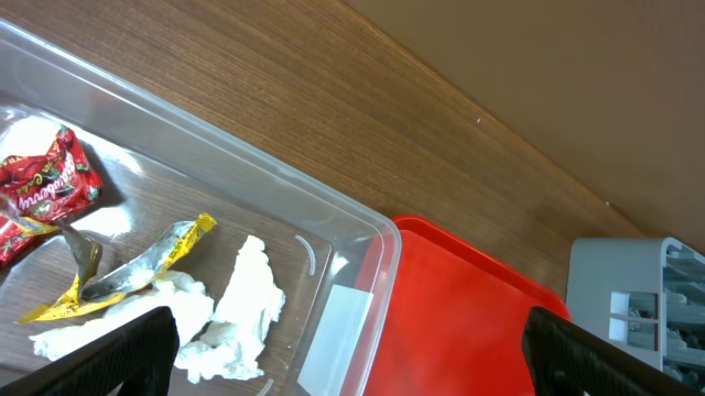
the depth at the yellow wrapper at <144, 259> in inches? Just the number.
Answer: 9.4
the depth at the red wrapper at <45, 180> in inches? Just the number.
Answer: 9.2
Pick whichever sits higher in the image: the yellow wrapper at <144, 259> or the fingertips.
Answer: the yellow wrapper at <144, 259>
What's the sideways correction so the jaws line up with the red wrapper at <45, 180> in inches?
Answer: left by 8.0
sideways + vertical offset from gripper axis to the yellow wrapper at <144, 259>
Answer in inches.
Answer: left by 5.5, down by 2.7
